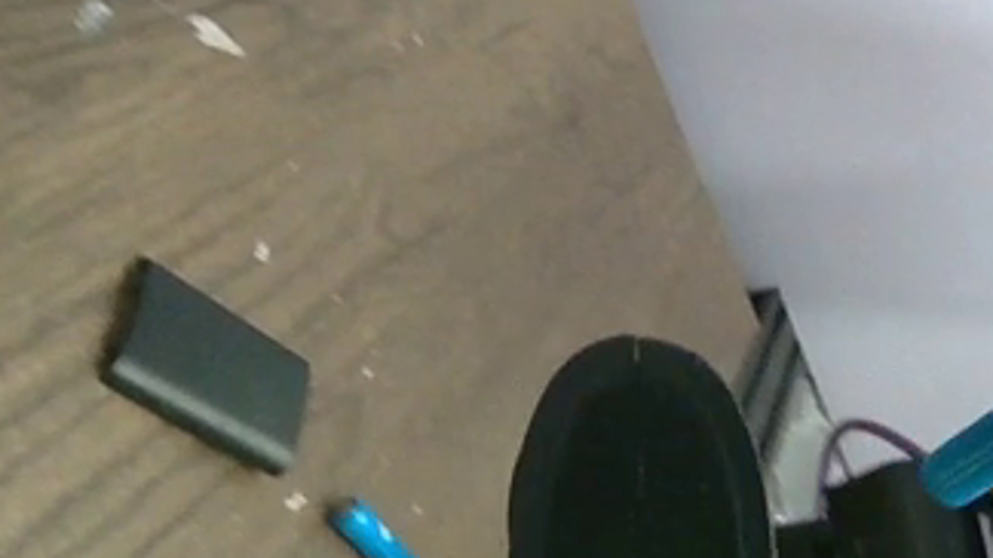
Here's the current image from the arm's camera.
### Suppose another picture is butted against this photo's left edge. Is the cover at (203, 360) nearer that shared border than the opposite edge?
yes

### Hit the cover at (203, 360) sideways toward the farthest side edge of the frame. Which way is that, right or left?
right

